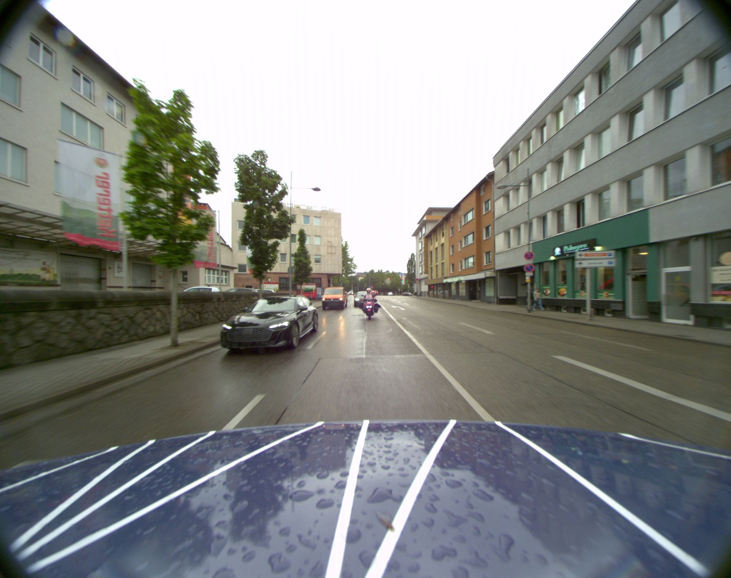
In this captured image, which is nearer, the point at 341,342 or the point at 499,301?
the point at 341,342

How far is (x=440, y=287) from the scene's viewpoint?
1857 inches

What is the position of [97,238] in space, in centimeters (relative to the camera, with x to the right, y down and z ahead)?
(-825, -165, 786)

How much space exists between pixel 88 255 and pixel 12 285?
458cm

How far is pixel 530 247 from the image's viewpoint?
19599 millimetres

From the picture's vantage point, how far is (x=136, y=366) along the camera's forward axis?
18.9 feet

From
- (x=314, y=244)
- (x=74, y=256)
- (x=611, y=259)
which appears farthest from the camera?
(x=314, y=244)

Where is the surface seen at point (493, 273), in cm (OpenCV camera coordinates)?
(1257, -185, 2551)

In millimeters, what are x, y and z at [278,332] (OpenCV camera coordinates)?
(-2279, 1050, 6611)

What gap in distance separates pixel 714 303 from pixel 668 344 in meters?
3.68

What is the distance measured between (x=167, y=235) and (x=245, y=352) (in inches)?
158

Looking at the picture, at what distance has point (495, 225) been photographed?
25043 millimetres

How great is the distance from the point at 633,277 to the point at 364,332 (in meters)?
13.6

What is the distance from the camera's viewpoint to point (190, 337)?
9128 millimetres

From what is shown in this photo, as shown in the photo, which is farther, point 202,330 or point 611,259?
point 611,259

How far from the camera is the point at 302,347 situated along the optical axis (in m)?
7.72

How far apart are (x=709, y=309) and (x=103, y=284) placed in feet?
113

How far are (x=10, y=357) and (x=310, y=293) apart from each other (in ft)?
116

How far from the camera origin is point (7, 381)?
486 centimetres

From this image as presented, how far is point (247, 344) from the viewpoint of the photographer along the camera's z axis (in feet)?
20.1

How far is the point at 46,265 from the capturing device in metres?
15.8

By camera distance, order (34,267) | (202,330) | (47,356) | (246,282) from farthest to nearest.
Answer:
(246,282) → (34,267) → (202,330) → (47,356)
